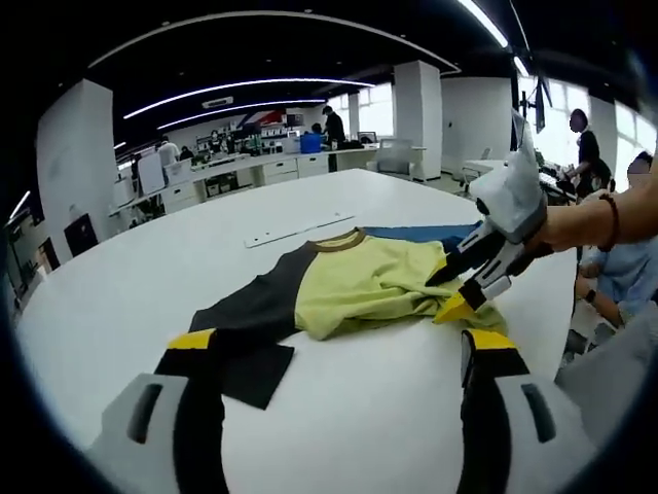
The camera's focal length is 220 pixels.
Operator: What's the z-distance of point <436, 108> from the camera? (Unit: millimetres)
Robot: From the lens, point <436, 108> is about 3636 mm away.
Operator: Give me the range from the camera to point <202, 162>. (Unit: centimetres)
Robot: The camera sees point <202, 162> at a depth of 413.7 cm.
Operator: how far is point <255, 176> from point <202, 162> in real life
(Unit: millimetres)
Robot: As the crow flies, point <202, 162> to point <255, 176> is 2806 mm.
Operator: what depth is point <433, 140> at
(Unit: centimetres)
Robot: From the viewpoint of this photo, point <433, 140> is 391.2 cm away.
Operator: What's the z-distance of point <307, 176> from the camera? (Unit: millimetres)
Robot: The distance from the camera to point <307, 176> is 2436 mm.
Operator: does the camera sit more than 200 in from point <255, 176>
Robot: No.
